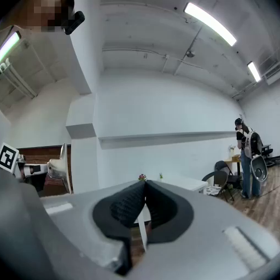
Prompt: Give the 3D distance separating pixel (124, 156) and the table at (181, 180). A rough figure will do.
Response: 903 mm

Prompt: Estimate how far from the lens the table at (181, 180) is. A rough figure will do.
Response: 1011 mm

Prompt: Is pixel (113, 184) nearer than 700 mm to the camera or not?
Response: Nope

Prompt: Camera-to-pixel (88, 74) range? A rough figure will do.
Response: 890 mm

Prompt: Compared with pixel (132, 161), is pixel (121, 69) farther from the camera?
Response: Yep

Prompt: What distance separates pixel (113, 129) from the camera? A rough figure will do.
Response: 1175 mm

